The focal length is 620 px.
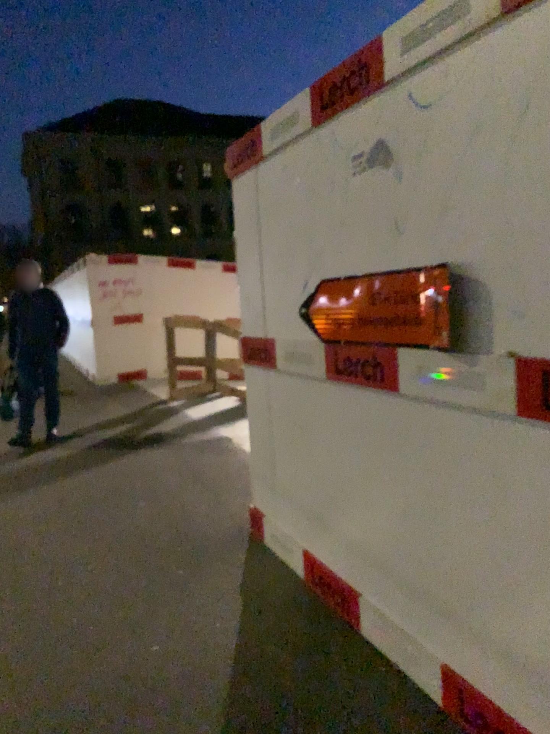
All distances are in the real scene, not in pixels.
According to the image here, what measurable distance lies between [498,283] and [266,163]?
1581 millimetres

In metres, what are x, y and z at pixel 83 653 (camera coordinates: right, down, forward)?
(-0.74, 1.14, 2.39)

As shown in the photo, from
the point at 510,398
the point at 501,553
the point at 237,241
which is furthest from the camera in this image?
the point at 237,241

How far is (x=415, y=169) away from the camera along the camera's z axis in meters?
1.83

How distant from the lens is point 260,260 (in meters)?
3.07

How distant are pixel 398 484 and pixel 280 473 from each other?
1.03 m

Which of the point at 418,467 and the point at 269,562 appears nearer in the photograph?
the point at 418,467

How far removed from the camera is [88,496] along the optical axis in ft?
14.1

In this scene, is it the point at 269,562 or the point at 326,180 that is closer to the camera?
the point at 326,180

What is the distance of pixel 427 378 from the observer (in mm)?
1887

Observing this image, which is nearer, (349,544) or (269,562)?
(349,544)

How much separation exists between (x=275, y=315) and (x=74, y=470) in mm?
2841

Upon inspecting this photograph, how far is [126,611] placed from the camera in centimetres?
268

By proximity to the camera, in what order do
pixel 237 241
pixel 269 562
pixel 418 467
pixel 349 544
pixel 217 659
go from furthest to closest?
pixel 237 241 → pixel 269 562 → pixel 349 544 → pixel 217 659 → pixel 418 467

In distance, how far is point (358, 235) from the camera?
2152mm

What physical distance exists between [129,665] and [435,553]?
1.23 meters

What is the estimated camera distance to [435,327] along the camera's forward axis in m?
1.79

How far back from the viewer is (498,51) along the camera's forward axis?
148 centimetres

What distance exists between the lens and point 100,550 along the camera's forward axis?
11.0ft

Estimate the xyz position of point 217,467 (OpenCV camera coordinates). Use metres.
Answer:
(-0.43, 0.83, 4.73)

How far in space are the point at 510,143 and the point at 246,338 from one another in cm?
205

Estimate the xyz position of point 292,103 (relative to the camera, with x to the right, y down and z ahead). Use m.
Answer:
(0.08, -1.05, 2.53)

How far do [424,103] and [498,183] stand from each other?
40cm
